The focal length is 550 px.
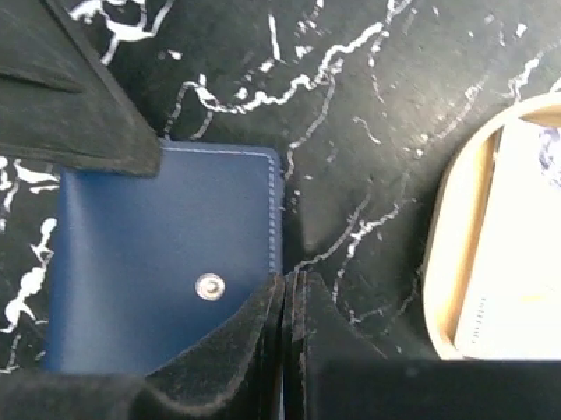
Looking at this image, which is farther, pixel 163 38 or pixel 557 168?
pixel 163 38

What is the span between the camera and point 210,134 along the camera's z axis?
227 mm

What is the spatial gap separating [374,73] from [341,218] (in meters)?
0.06

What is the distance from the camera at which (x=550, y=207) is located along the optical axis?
0.604ft

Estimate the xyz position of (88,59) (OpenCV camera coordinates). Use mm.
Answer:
(-59, -46, 173)

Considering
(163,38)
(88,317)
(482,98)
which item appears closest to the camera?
(88,317)

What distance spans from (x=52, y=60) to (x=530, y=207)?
6.36 inches

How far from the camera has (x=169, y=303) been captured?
0.19 m

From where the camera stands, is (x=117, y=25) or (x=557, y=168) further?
(x=117, y=25)

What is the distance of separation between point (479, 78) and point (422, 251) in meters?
0.07

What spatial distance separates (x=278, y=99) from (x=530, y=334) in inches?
5.11

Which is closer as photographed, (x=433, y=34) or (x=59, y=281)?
(x=59, y=281)

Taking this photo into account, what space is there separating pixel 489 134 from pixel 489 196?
21 mm

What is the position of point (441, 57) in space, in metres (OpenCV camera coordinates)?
(0.062, -0.058, 0.207)

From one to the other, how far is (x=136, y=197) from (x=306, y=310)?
101mm

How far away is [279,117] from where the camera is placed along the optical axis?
221mm

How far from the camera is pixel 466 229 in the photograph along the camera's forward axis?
0.19 m

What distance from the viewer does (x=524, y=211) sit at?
0.19 metres

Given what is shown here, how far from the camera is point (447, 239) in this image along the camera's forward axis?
192 millimetres

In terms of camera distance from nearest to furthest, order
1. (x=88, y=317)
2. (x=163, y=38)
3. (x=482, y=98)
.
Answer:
(x=88, y=317) < (x=482, y=98) < (x=163, y=38)

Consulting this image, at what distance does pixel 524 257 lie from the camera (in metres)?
0.19

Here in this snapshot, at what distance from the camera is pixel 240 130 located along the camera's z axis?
225mm

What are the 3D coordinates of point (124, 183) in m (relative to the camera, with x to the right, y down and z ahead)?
(-0.053, -0.009, 0.191)
